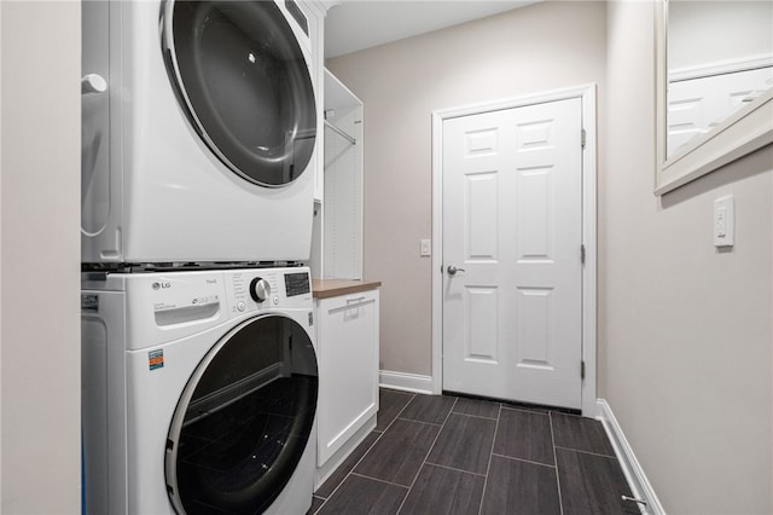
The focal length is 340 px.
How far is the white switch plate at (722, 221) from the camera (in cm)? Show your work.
Edges: (724, 196), (723, 247)
Real span ≈ 11.8 cm
Span in pixels = √((724 - 723)² + (247 - 196)²) = 51 px
Depth = focal length × real span / span in pixels = 340 × 11.8 / 51 = 78.7 cm
